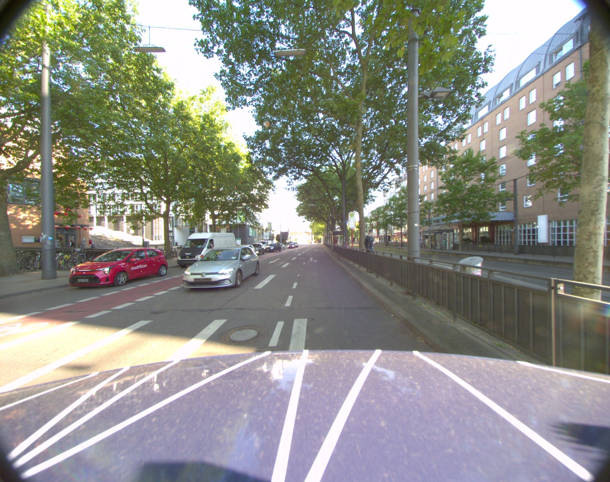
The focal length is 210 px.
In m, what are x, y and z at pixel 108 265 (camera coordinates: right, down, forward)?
(-7.80, 0.86, 8.43)

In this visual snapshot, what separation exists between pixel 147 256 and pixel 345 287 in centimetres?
919

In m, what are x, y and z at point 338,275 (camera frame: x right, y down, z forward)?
(1.55, 1.53, 10.14)

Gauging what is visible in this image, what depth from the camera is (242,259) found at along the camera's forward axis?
861cm

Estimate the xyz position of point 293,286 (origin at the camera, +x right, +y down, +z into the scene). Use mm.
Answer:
(-474, 1619, 8097)

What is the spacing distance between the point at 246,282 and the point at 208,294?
2.09 metres

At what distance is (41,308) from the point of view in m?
6.11

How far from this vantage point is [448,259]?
60.9 feet

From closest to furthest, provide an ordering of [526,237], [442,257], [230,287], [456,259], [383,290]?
[383,290]
[230,287]
[456,259]
[442,257]
[526,237]

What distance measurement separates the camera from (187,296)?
7101 mm

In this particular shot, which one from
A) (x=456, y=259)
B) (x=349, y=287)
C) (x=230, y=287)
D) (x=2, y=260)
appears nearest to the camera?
(x=230, y=287)

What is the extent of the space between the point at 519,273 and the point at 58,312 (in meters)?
17.7

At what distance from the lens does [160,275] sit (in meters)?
10.7

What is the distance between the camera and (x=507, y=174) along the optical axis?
32.4 meters

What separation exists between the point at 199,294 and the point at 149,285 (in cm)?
357

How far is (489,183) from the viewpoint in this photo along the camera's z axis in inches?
847

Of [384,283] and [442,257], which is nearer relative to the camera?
[384,283]

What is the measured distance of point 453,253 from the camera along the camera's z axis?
21.2 metres

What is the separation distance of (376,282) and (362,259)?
7.46ft

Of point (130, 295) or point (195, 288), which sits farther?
point (130, 295)

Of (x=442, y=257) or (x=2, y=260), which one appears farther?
(x=442, y=257)

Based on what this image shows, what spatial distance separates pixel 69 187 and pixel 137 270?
8498 mm

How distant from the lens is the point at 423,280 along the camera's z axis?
4.37 meters
